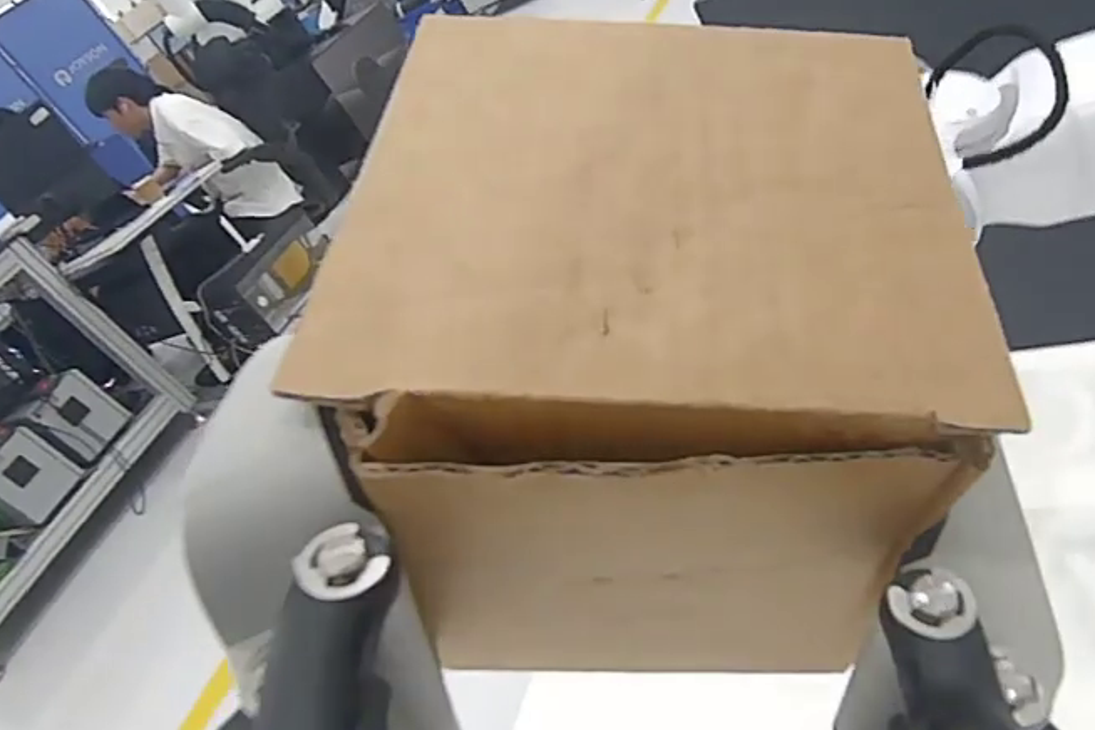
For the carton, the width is 8.4 cm.
